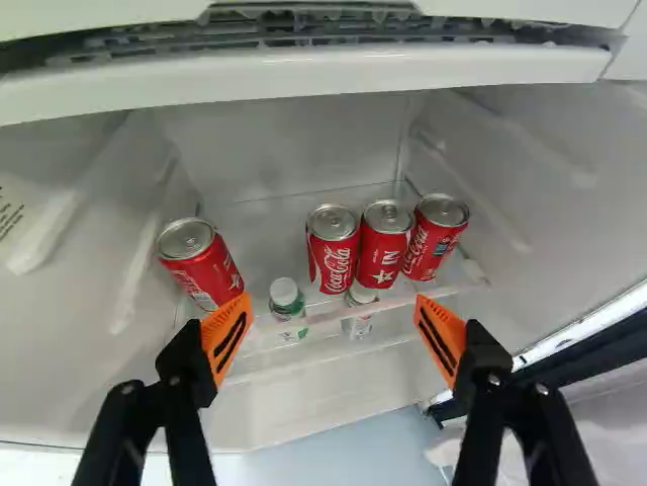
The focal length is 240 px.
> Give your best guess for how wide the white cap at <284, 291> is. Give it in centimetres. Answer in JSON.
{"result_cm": 4.0}
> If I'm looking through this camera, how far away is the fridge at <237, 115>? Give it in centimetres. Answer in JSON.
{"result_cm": 34.5}
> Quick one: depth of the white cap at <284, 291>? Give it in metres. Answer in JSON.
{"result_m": 0.346}
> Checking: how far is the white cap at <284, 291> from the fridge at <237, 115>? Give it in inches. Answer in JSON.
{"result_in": 10.3}
